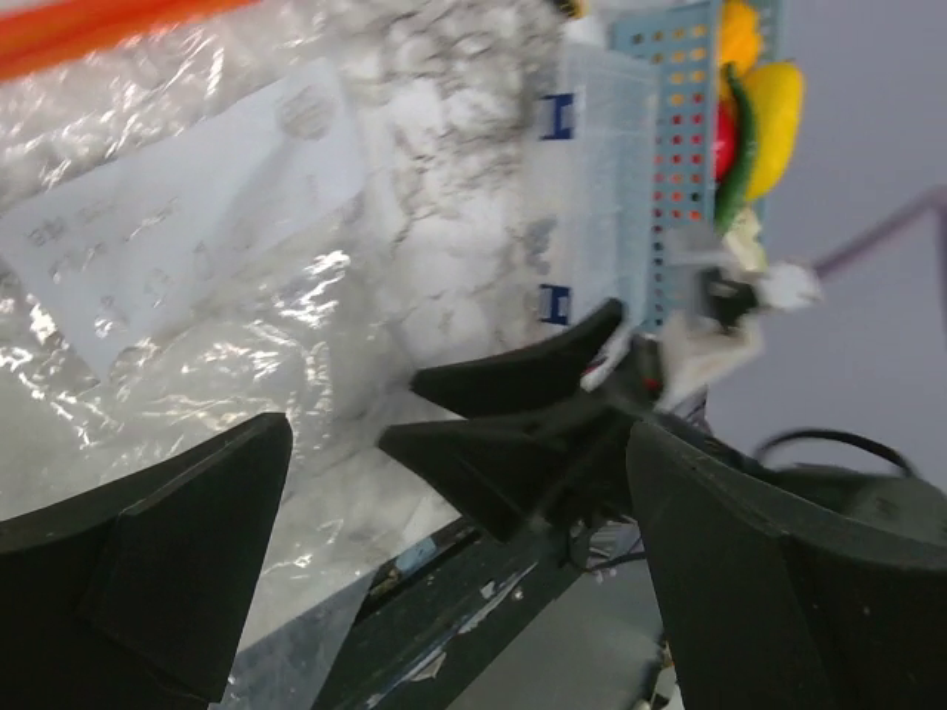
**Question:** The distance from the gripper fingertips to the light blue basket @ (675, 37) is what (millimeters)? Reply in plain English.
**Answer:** 400 millimetres away.

